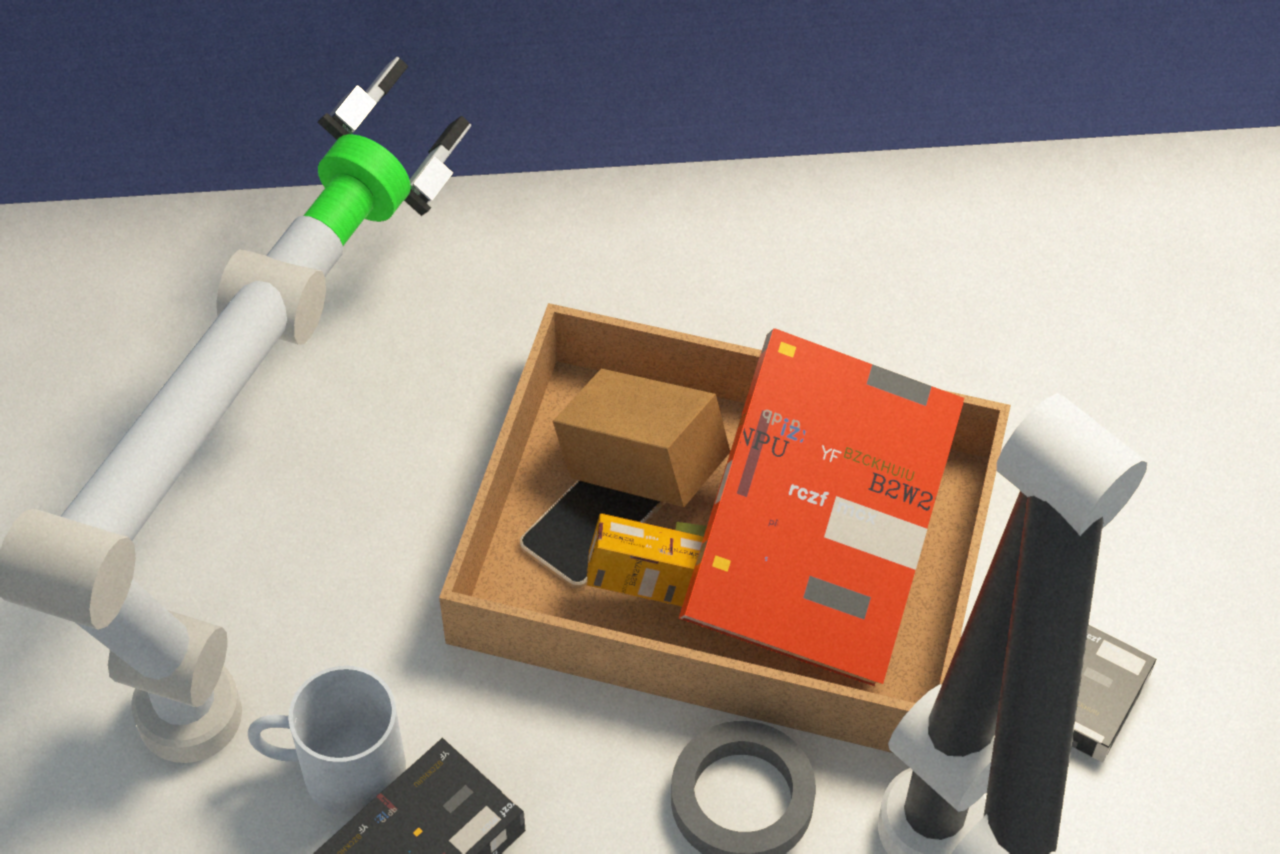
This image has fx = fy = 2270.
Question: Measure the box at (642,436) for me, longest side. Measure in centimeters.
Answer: 14 cm

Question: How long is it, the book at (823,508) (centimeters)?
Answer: 24 cm

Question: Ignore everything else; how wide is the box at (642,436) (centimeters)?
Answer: 9 cm

